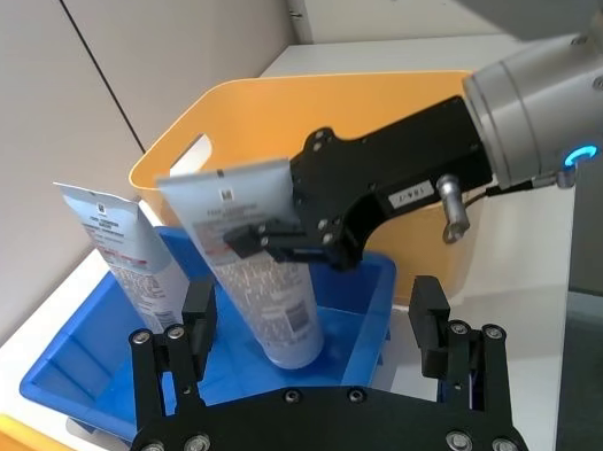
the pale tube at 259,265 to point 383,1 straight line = 70.5 cm
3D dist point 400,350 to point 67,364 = 26.6 cm
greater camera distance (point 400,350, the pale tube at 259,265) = point 400,350
